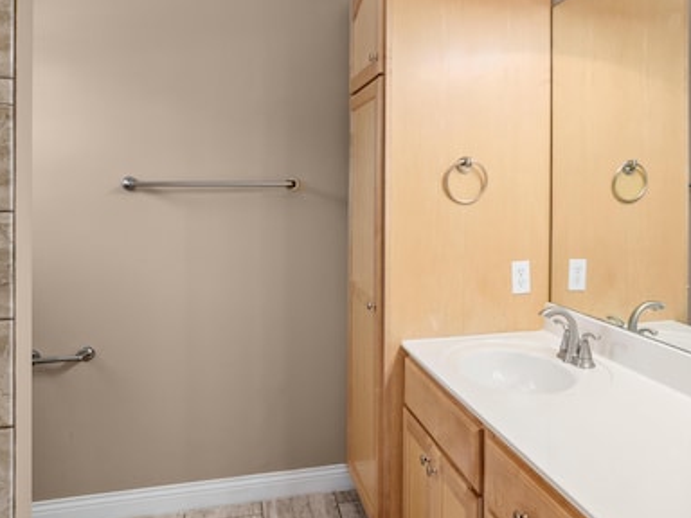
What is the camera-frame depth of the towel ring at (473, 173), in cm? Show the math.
Edge pixels: (464, 156), (464, 206)
Physical span across the line of sight: about 17.4 cm
Span in pixels = 206 - 156 = 50 px
Focal length: about 630 px
Distance = focal length * physical span / span in pixels = 630 * 17.4 / 50 = 219.2 cm
